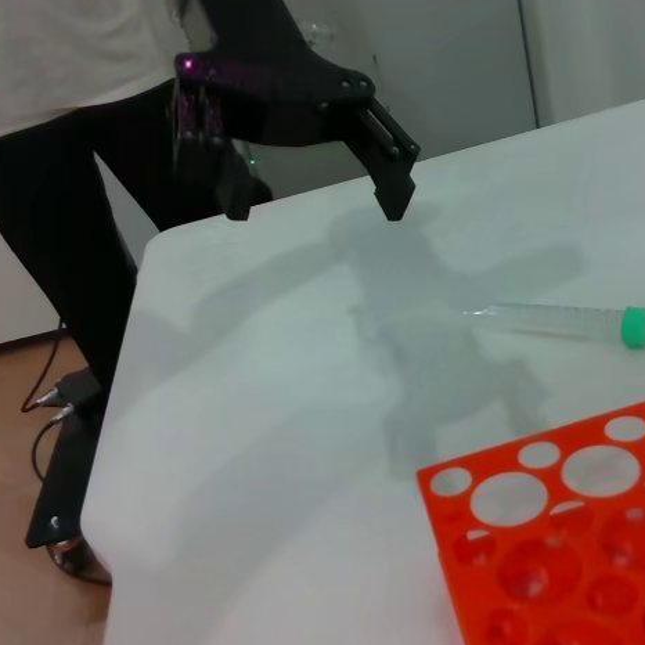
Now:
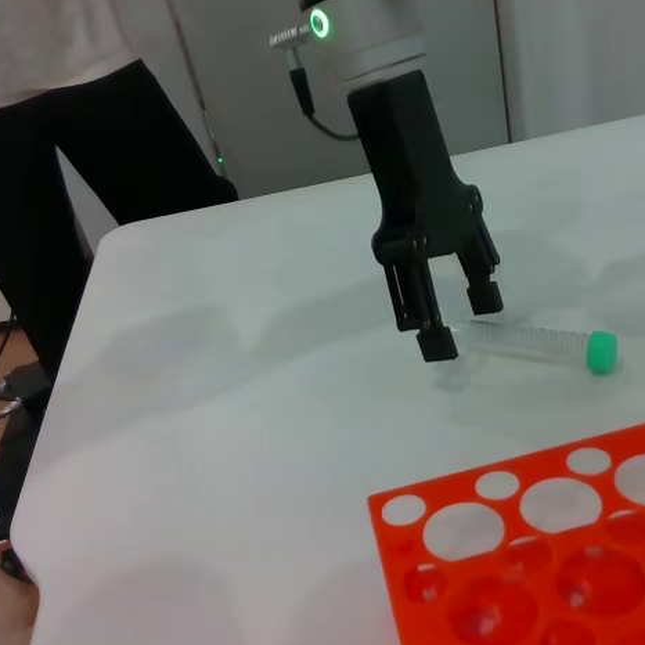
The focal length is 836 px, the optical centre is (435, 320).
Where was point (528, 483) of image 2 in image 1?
[568, 452]
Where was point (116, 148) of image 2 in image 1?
[152, 156]
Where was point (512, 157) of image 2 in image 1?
[540, 142]
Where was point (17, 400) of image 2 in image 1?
[69, 406]
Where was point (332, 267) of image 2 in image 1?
[369, 259]
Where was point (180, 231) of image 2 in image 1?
[221, 232]
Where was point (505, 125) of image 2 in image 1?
[532, 111]
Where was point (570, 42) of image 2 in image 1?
[593, 24]
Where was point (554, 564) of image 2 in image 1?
[596, 525]
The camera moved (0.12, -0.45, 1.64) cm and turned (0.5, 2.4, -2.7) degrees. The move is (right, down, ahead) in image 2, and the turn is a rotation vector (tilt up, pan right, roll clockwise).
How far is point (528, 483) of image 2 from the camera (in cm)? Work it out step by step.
Match in image 1: (568, 452)
Lens distortion: small
Without the rotation = (568, 452) rotated by (-0.5, -2.4, 2.7) degrees = (526, 464)
Disparity in y = 464 − 483 = -19 px
Pixels from centre = 464 − 320 = 144 px
Depth = (focal length × move down − pixels from centre × move ahead) / disparity = (836 × (-0.45) − 144 × 1.64) / (-19) = (-376.2 − 236.16) / (-19) = -612.36 / (-19) = 32.2 cm
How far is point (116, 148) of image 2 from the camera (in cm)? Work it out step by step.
Match in image 1: (152, 156)
Lens distortion: small
Without the rotation = (152, 156) rotated by (-0.5, -2.4, 2.7) degrees = (121, 147)
Disparity in x = 121 − 116 = 5 px, too small to triangulate
Depth ≈ 141.0 cm
